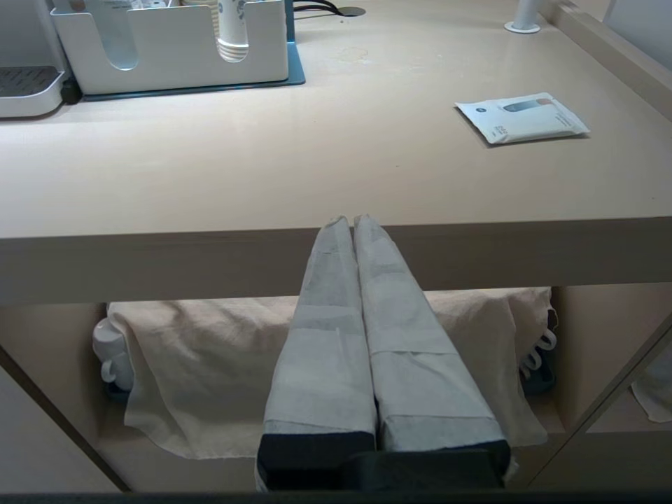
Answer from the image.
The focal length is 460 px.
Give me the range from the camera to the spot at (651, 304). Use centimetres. 58.8
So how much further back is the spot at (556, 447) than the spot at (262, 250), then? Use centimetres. 40.8
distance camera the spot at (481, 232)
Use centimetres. 42.6
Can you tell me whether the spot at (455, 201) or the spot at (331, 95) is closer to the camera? spot at (455, 201)
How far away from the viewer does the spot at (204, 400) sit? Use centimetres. 76.3
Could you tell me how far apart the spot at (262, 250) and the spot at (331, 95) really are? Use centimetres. 27.6
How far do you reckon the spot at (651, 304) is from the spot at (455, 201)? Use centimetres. 33.8
